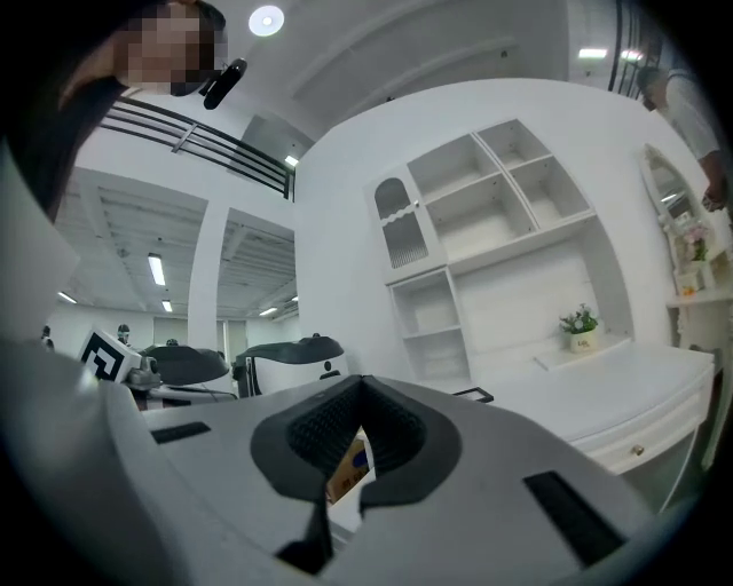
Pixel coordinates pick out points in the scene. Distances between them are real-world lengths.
The segment joining the spot at <312, 143> and the spot at <357, 323> has a length of 13.5 feet.
The estimated depth of the spot at <218, 254> from the camera is 3.9 feet.
The spot at <357, 323> lies at roughly 4.0 feet from the camera.
In the comparison between the spot at <351, 143> and the spot at <455, 245>, the closer to the camera is the spot at <455, 245>.
From the lens, the spot at <265, 169> is about 7.0 feet away.
